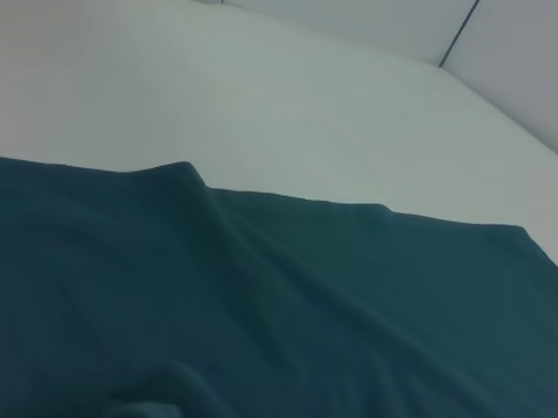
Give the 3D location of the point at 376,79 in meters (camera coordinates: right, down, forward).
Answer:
(0.119, -0.159, 1.018)

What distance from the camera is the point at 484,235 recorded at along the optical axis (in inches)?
28.05

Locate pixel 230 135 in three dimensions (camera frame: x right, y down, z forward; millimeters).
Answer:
(-39, -60, 667)

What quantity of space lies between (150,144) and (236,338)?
0.673ft

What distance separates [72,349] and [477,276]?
360mm

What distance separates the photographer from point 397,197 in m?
0.710

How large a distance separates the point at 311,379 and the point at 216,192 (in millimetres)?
173

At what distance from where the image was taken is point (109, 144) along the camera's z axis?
21.99 inches

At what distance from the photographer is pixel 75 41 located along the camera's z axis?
69.8 cm

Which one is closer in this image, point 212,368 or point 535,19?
point 212,368

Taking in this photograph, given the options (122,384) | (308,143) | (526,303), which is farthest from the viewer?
(308,143)

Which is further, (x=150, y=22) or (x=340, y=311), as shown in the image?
(x=150, y=22)

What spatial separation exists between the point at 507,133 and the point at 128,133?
0.615m

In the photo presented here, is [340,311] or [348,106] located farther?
[348,106]

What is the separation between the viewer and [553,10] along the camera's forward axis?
1111 mm

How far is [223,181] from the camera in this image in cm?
58.6

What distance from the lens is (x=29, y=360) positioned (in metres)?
0.351

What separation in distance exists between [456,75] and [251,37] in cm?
39.9

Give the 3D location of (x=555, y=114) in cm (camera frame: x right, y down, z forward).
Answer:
(35.4, -12.3, 110.0)

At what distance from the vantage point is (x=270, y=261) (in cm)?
51.4

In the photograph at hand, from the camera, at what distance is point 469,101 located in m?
1.123

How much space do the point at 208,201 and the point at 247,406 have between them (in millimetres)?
163

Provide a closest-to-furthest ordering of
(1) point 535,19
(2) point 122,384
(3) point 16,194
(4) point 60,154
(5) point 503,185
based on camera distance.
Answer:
(2) point 122,384
(3) point 16,194
(4) point 60,154
(5) point 503,185
(1) point 535,19
